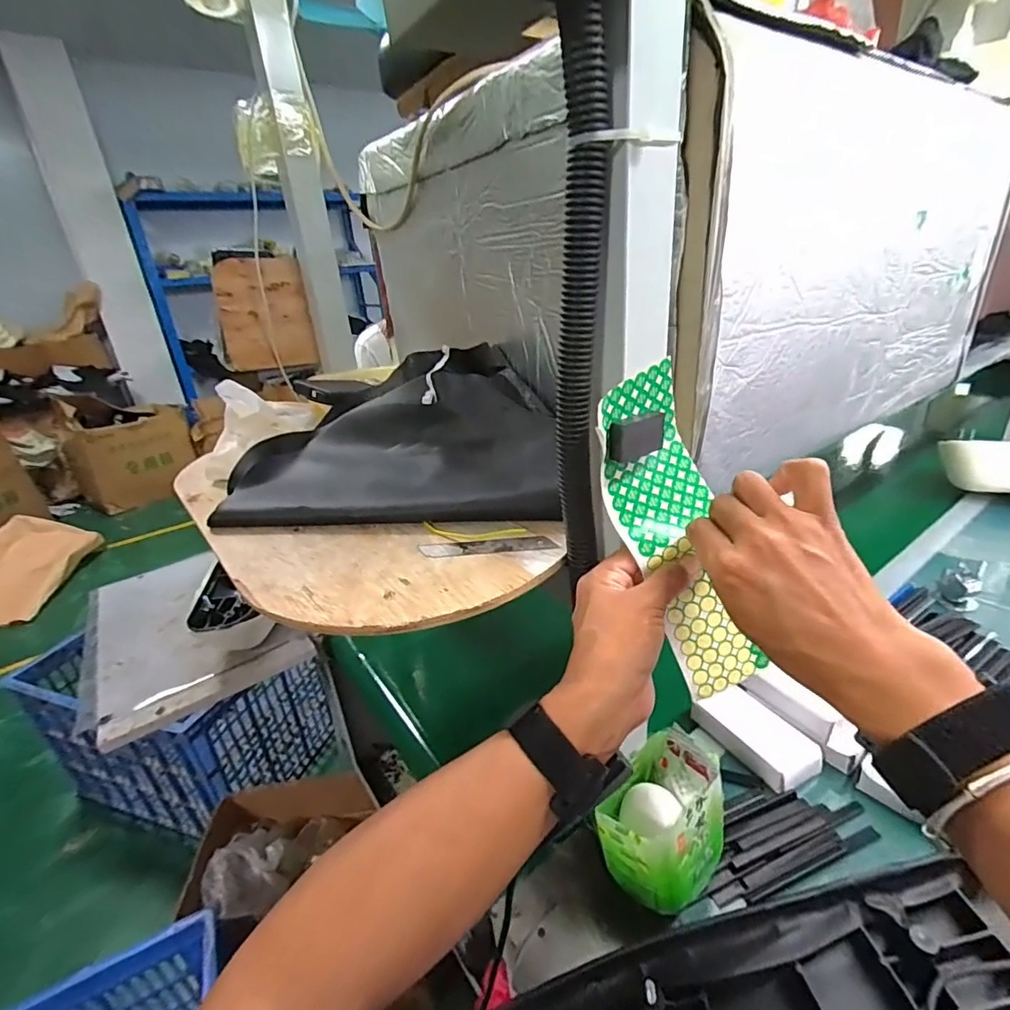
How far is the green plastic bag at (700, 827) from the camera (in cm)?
44.2
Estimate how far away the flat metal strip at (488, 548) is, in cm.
38.7
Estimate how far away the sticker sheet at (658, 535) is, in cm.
34.3
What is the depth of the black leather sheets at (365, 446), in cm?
48.8
